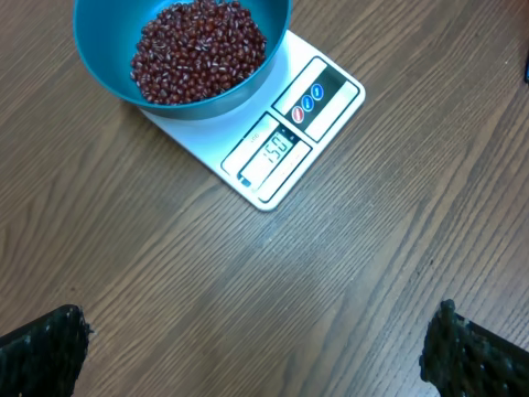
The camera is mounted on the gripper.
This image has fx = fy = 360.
the scale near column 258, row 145 axial distance ahead of gripper:
24.4 cm.
fingertips to the blue bowl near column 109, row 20:
12.8 cm left, 7.6 cm up, 26.4 cm forward.
